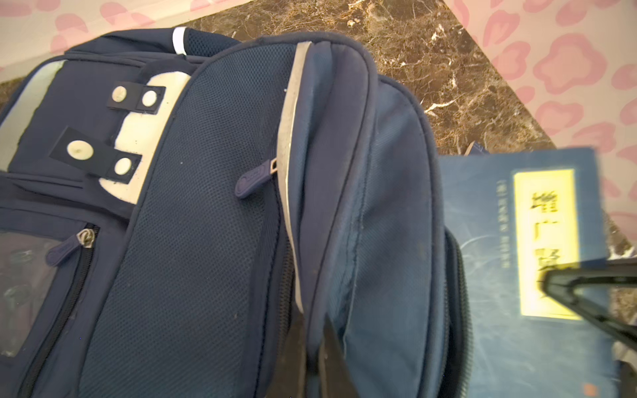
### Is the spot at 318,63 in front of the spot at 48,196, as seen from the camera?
Yes

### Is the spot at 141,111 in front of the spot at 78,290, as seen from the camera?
No

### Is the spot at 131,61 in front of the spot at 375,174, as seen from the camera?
No

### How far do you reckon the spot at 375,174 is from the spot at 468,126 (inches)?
14.9

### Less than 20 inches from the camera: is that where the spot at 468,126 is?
Yes

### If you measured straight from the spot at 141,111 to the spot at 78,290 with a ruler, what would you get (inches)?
4.7

